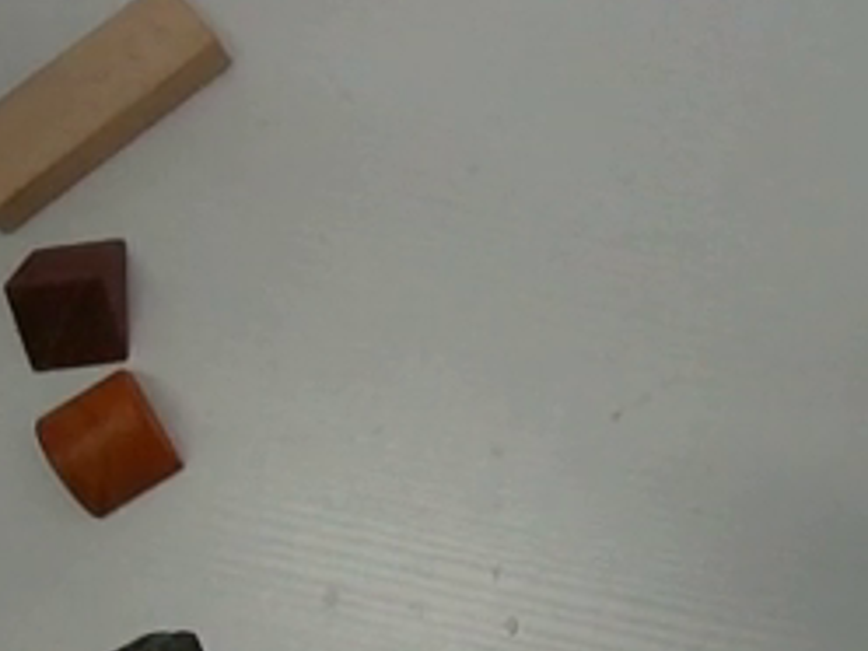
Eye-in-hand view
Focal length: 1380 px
Looking at this image, is the dark brown cube at (68,288) too wide for a gripper whose fingers open to 70 millimetres? True or false?

False.

Does the dark brown cube at (68,288) need moving right or left to be centred horizontally in the frame?

right

